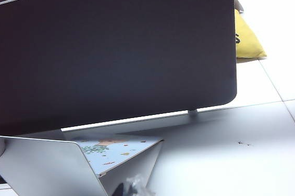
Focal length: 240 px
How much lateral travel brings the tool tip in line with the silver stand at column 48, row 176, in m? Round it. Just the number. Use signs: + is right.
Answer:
-0.14
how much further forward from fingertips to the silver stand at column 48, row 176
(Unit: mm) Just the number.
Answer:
162
